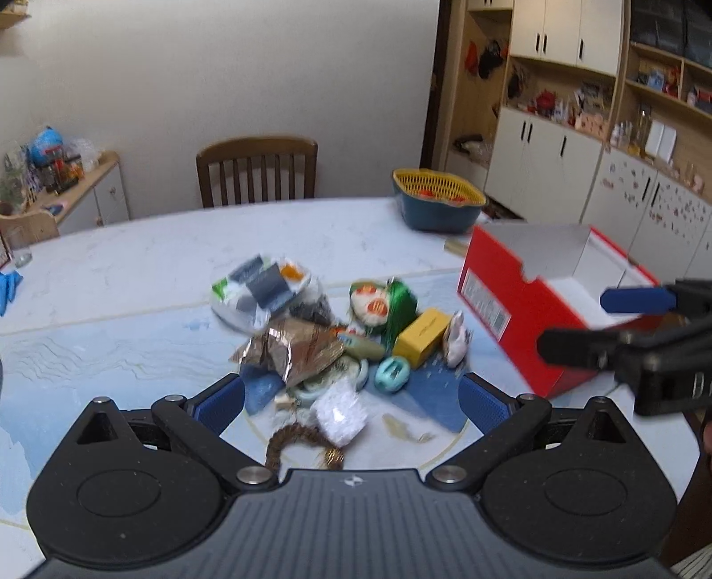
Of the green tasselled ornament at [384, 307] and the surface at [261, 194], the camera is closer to the green tasselled ornament at [384, 307].
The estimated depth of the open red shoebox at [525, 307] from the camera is 33.3 cm.
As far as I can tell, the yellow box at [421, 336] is 34.7 cm from the camera.
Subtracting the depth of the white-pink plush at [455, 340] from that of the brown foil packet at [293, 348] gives -4.5 cm.
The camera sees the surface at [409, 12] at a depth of 98.5 cm.
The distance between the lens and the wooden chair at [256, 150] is 111.5 cm.
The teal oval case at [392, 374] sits 32.4 cm from the camera.
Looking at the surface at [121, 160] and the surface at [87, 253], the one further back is the surface at [121, 160].
